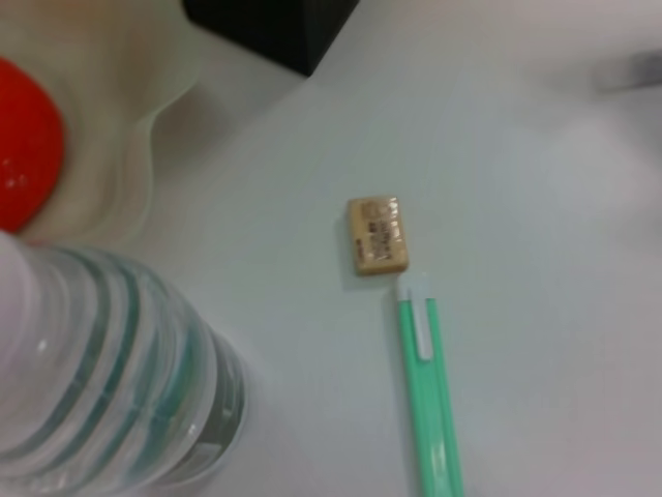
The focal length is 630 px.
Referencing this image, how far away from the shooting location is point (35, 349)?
110 millimetres

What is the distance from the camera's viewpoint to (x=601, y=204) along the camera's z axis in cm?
28.4

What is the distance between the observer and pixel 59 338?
0.116 meters

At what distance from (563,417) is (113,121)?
9.23 inches

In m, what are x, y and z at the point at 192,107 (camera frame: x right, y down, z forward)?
(-0.063, -0.070, 0.305)

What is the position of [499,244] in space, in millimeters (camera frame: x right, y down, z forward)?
(77, -3, 278)

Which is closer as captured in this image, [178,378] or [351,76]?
[178,378]

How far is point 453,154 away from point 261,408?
0.143 meters

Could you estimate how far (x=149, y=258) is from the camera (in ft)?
0.920

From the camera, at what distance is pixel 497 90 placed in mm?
304

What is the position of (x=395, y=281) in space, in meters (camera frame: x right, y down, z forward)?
(0.031, 0.013, 0.273)

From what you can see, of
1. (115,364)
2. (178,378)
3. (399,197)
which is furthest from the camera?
(399,197)

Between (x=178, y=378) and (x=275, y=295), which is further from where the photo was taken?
(x=275, y=295)

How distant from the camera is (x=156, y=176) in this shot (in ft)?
0.963

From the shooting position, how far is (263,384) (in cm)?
26.1

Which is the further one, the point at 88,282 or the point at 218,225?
the point at 218,225

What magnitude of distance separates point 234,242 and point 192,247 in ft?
0.061

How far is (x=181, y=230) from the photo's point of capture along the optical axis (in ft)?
0.933

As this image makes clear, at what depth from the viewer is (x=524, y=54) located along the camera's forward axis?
0.311m

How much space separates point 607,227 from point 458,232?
0.213ft

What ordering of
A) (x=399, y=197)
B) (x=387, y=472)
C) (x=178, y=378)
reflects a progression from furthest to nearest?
(x=399, y=197), (x=387, y=472), (x=178, y=378)

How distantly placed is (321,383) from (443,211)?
0.309ft
